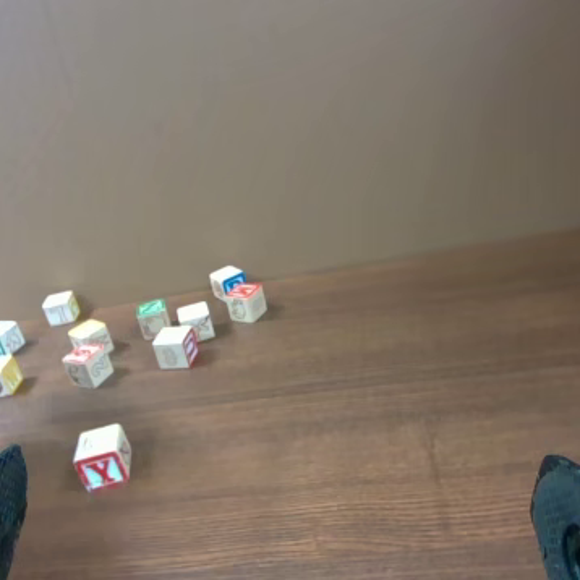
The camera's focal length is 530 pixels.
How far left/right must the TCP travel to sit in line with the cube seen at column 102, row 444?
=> 12.6 centimetres to the left.
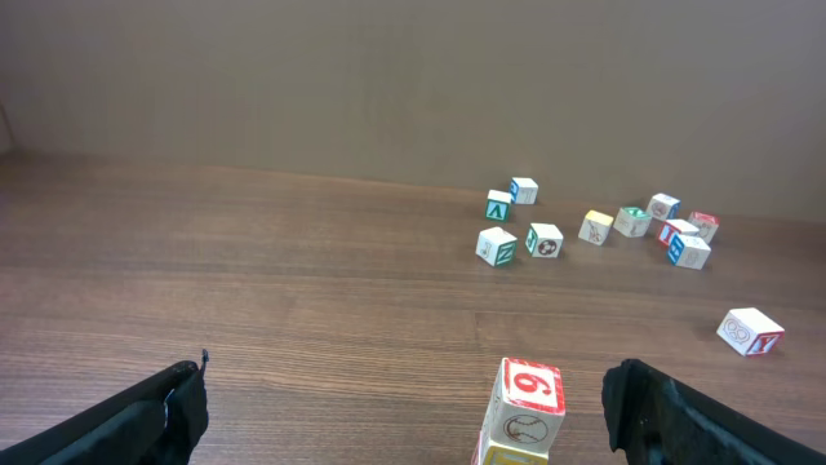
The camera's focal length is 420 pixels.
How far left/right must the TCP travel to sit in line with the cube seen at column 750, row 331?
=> 30.0 centimetres to the right.
